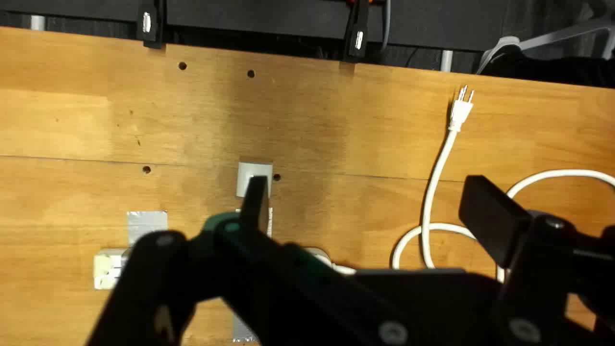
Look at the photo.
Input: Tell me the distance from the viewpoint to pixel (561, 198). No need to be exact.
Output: Looks like 51 cm.
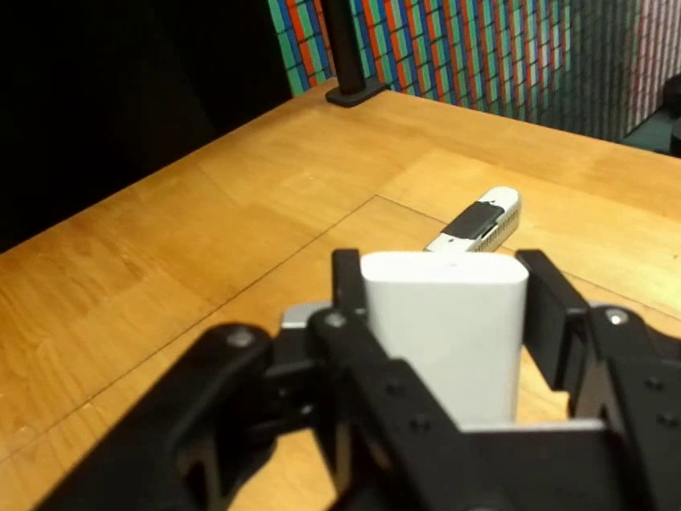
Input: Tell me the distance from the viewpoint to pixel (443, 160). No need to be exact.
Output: Looks like 47 cm.
